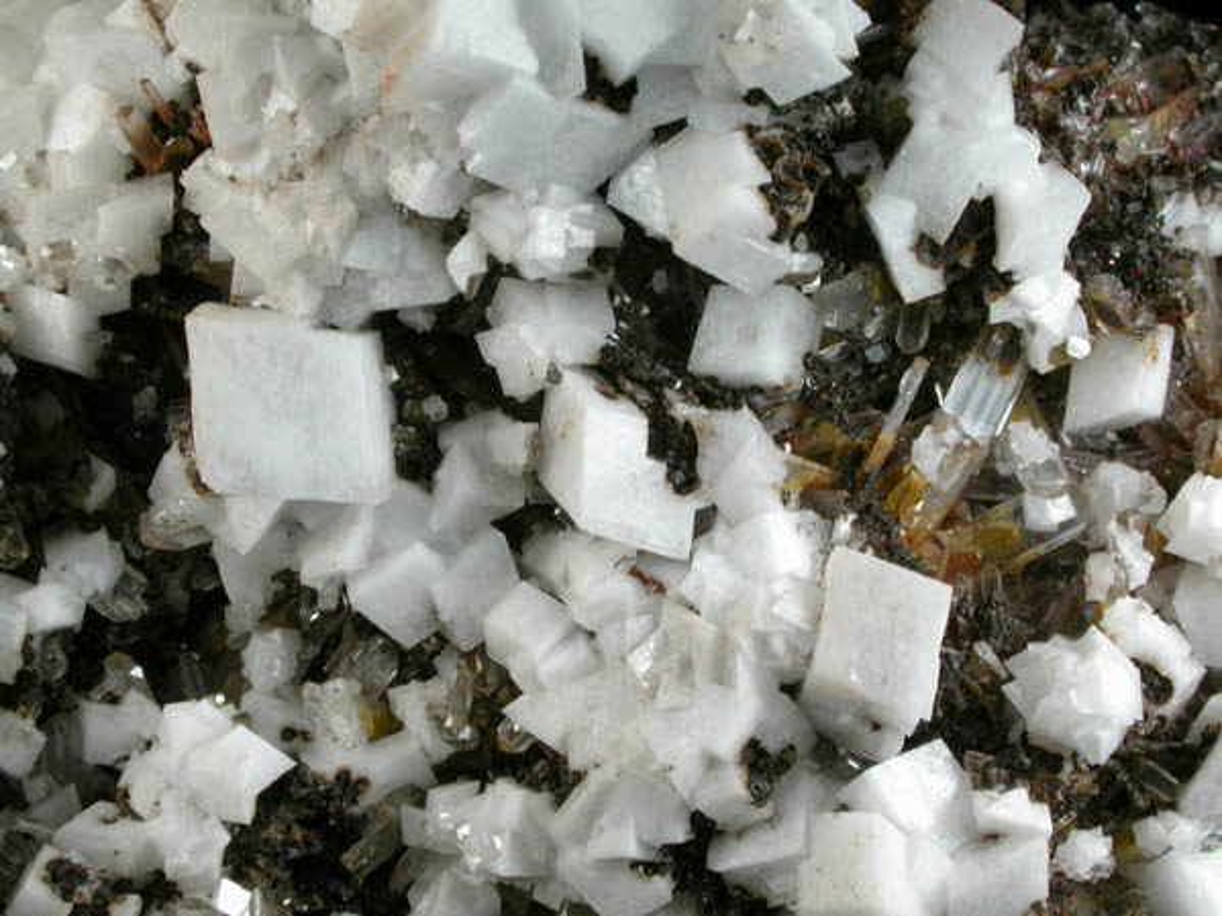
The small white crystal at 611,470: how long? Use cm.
1.0 centimeters
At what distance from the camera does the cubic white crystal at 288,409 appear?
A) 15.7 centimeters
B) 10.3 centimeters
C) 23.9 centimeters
B) 10.3 centimeters
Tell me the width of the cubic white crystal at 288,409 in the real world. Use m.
0.009 meters
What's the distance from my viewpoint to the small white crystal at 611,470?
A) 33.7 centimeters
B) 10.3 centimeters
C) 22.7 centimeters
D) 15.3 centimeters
B) 10.3 centimeters
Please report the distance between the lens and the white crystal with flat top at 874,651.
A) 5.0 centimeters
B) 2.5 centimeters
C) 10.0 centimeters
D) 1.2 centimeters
C) 10.0 centimeters
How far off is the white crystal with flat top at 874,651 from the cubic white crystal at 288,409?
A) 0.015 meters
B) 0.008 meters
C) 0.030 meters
C) 0.030 meters
